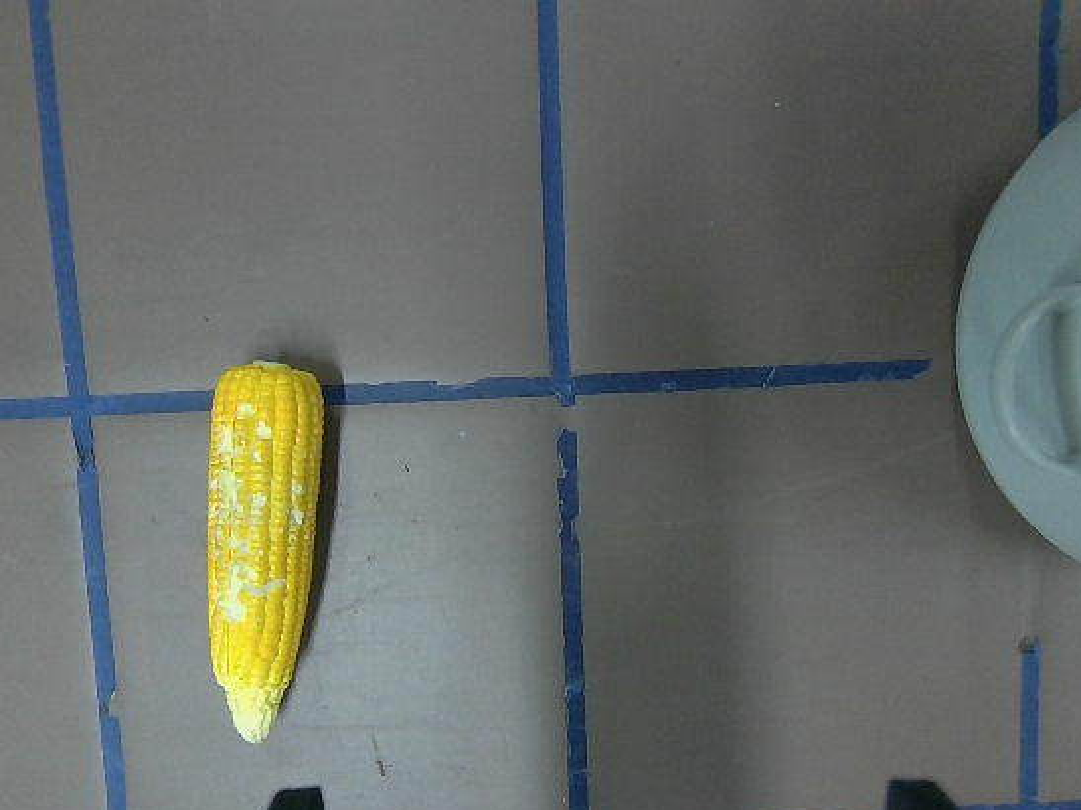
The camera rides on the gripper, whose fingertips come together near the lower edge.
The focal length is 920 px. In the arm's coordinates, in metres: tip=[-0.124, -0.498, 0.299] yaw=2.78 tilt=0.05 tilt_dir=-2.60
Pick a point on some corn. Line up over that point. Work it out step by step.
Corn: pixel (269, 405)
Going straight down, the gripper lands at: (536, 549)
Gap right in the picture ≈ -0.118 m
Gap up in the picture ≈ 0.075 m
Picture right, in the arm's axes = (cos(yaw), sin(yaw)) = (cos(2.78), sin(2.78)) = (-0.935, 0.354)
Picture up, in the arm's axes = (-sin(yaw), cos(yaw)) = (-0.354, -0.935)
Move = gap right × picture right + gap up × picture up = -0.118 × (-0.935, 0.354) + 0.075 × (-0.354, -0.935) = (0.084, -0.112) m
New position = tip + move = (-0.124, -0.498) + (0.084, -0.112) = (-0.040, -0.610) m
Distance to move = √(0.084² + (-0.112)²) = 0.140 m
Lined up to begin with (within 0.02 m)? 0.140 ≥ 0.02, so no
